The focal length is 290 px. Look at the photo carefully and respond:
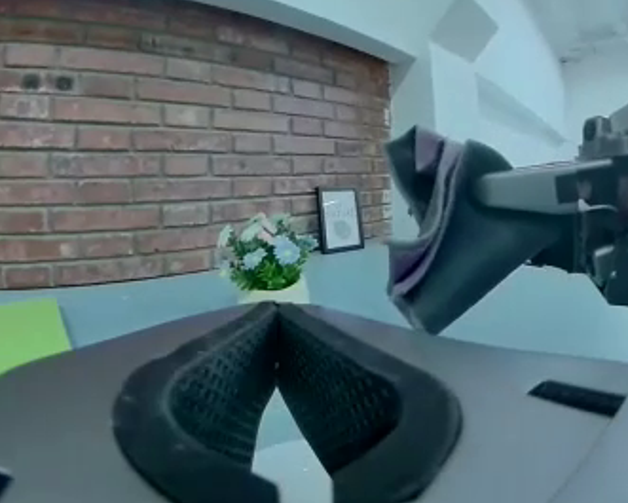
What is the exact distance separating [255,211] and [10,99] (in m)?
0.64

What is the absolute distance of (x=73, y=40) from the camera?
1.193 feet

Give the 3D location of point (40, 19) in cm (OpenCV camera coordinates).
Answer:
(-57.4, -44.4, 30.1)

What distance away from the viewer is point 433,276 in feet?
0.71

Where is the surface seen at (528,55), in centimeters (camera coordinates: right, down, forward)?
(210.1, -162.6, 198.6)

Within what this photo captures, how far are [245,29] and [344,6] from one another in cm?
30.5

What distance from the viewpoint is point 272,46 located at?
65.9 centimetres

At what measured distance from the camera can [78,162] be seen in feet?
1.51

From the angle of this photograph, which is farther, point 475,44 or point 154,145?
point 475,44

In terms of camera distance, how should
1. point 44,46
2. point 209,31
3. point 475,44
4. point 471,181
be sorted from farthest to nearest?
point 475,44
point 209,31
point 44,46
point 471,181

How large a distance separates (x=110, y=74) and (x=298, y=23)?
20.33 inches

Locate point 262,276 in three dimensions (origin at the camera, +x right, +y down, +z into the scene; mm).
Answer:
(-74, 37, 425)

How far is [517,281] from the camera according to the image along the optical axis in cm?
63.4

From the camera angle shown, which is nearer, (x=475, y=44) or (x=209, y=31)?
(x=209, y=31)

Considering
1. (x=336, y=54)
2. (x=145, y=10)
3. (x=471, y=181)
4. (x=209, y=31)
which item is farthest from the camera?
(x=336, y=54)

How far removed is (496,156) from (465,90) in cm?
113.3

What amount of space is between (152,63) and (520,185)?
70.4 cm

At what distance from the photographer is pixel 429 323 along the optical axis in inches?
8.87

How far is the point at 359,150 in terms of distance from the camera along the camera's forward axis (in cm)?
95.8

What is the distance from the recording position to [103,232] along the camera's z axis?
53.1 cm

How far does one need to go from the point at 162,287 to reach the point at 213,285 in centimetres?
11.2

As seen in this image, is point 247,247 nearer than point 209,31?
Yes

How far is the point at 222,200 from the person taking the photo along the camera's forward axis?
69.0cm
